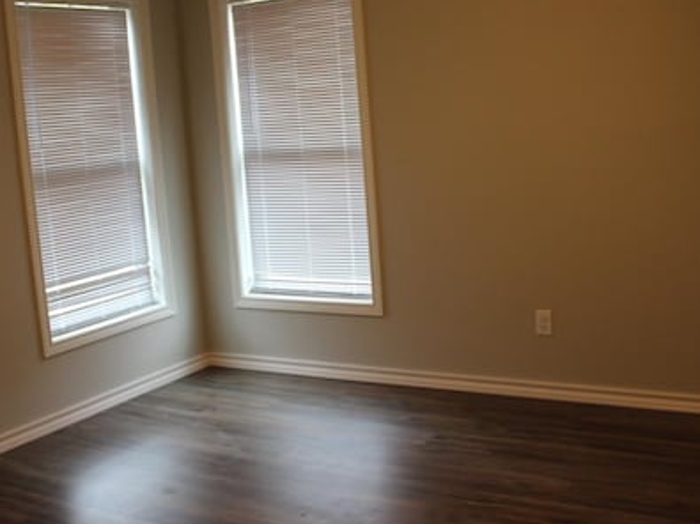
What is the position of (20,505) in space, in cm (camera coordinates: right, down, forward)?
(-128, 95, 352)

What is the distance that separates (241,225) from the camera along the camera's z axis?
5.11m

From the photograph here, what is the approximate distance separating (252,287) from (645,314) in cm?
221

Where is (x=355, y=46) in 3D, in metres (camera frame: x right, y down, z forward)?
(0.03, -1.08, 4.49)

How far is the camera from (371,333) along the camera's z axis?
4.78 meters

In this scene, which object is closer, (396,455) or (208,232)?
(396,455)

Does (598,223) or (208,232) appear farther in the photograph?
(208,232)

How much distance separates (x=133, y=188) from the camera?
482 cm

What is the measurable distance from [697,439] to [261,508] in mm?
1807

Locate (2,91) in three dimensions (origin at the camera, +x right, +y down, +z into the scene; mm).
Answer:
(-1563, -770, 4040)

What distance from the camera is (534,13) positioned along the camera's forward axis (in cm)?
403

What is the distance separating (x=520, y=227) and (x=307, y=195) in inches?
48.2

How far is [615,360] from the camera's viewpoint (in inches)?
164

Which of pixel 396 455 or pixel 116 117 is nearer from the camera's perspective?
pixel 396 455

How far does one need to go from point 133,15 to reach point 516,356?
2649 mm

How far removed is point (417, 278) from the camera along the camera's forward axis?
4.59 metres

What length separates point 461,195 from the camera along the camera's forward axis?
4364 millimetres

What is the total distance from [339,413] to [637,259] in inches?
61.7

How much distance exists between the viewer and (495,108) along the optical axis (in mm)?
4197

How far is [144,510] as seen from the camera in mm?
3393

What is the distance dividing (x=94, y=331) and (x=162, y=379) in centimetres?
59
